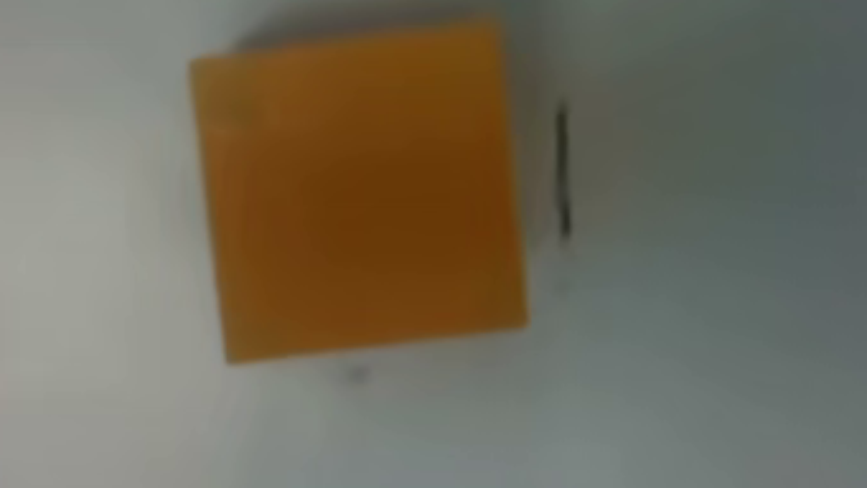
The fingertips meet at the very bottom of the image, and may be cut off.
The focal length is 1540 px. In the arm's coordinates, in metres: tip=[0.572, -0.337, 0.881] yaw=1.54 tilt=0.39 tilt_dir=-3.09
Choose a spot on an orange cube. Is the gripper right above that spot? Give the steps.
Orange cube: at (367, 189)
Where the gripper would land: (474, 321)
Offset right in the image ≈ -0.015 m
Offset up in the image ≈ 0.017 m
Image right, in the arm's axes = (cos(yaw), sin(yaw)) = (cos(1.54), sin(1.54)) = (0.031, 1.000)
Image up, in the arm's axes = (-sin(yaw), cos(yaw)) = (-1.000, 0.031)
Move = offset right × image right + offset up × image up = -0.015 × (0.031, 1.000) + 0.017 × (-1.000, 0.031) = (-0.017, -0.014) m
Goal = tip + move = (0.572, -0.337) + (-0.017, -0.014) = (0.555, -0.351) m
Length of the move = √((-0.017)² + (-0.014)²) = 0.022 m
Lined up (within 0.02 m)? 0.022 ≥ 0.02, so no
